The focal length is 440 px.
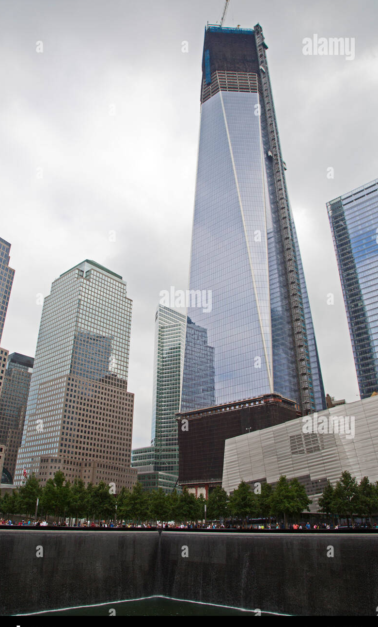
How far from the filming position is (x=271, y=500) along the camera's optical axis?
69052mm

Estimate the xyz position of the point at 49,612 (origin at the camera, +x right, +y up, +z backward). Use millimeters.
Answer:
(-10742, -22972, -33393)

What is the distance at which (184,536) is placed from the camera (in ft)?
138

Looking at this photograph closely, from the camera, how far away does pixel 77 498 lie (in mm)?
79005

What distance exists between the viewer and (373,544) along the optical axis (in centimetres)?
2900

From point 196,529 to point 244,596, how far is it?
38.3ft

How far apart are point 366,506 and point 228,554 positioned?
3217 centimetres

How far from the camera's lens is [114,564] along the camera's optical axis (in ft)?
128

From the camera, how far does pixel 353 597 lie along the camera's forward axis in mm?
28339

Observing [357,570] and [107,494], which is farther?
[107,494]

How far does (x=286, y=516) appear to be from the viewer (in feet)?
232

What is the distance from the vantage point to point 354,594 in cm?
2839

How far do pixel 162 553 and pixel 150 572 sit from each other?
209cm

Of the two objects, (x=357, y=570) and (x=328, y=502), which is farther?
(x=328, y=502)

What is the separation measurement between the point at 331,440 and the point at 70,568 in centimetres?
5461

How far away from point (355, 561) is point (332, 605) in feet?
10.7

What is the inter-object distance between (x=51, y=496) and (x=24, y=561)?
4539 centimetres

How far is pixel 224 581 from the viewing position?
119 feet

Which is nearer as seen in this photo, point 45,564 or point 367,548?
point 367,548

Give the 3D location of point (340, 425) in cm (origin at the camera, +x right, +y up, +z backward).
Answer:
(2649, -1969, -7719)
